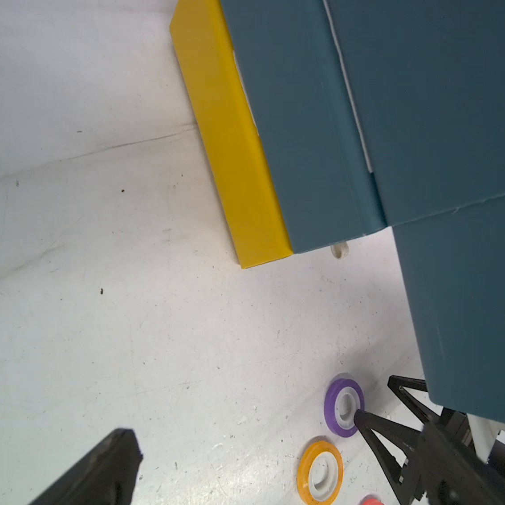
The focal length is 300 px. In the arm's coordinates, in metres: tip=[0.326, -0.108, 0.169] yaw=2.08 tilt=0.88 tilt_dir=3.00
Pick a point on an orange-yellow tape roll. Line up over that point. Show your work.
Orange-yellow tape roll: at (318, 492)
Spot straight below the gripper: (140, 376)
Offset right in the picture: about 0.177 m
Offset up in the picture: about -0.117 m
Picture right, in the arm's axes = (cos(yaw), sin(yaw)) = (cos(2.08), sin(2.08)) = (-0.487, 0.873)
Picture up, in the arm's axes = (-sin(yaw), cos(yaw)) = (-0.873, -0.487)
Move = offset right * picture right + offset up * picture up = 0.177 * (-0.487, 0.873) + (-0.117) * (-0.873, -0.487) = (0.016, 0.211) m
Target = tip + move = (0.326, -0.108) + (0.016, 0.211) = (0.342, 0.103) m
Length of the move = sqrt(0.016^2 + 0.211^2) = 0.212 m
Lined up to begin with (within 0.02 m)? 0.212 >= 0.02, so no
